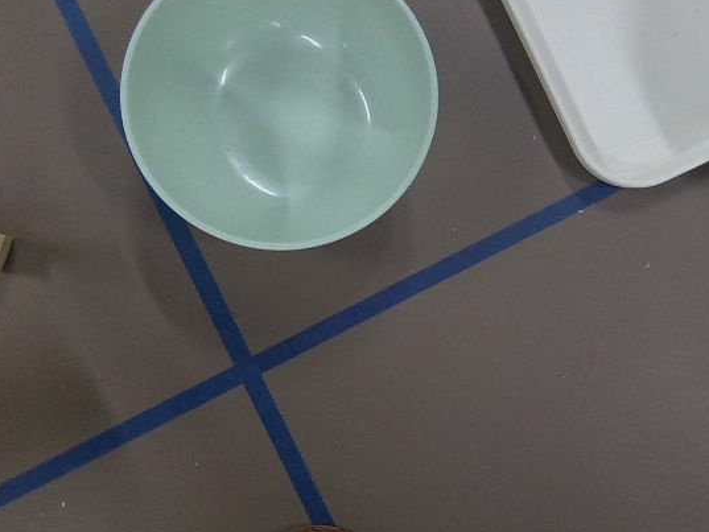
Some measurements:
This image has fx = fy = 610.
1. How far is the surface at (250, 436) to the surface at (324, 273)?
The vector from the surface at (250, 436) to the surface at (324, 273) has a length of 3.5 inches.
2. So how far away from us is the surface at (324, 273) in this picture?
The surface at (324, 273) is at a depth of 12.3 inches.
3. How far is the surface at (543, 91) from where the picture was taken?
The depth of the surface at (543, 91) is 12.6 inches.
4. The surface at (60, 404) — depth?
The range from the camera to the surface at (60, 404) is 12.0 inches.
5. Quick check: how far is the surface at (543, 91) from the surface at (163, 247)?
The real-world distance between the surface at (543, 91) and the surface at (163, 247) is approximately 8.4 inches.
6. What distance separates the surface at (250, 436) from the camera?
From the lens, the surface at (250, 436) is about 12.1 inches away.
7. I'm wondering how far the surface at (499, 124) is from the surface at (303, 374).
Measured point to point, the surface at (303, 374) and the surface at (499, 124) are 6.5 inches apart.
